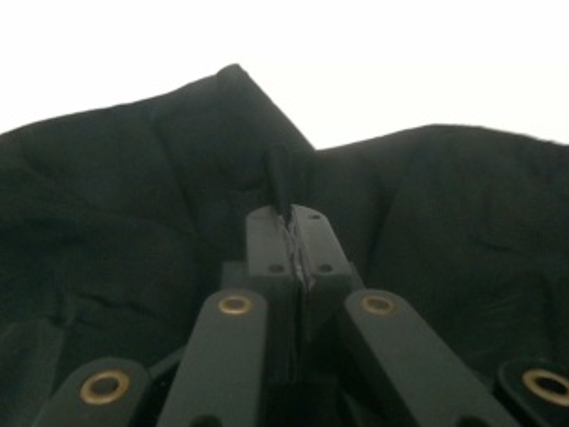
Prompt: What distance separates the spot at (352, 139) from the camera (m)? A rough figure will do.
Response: 0.20 m.

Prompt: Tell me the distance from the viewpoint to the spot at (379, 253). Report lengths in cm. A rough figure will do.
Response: 18 cm.

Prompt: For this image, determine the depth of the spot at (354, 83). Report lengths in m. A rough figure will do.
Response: 0.22 m.

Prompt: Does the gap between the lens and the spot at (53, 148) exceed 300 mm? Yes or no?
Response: No.

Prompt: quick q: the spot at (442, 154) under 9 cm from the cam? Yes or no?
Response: No.

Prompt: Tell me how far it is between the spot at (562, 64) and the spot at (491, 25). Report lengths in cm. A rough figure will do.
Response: 6 cm.

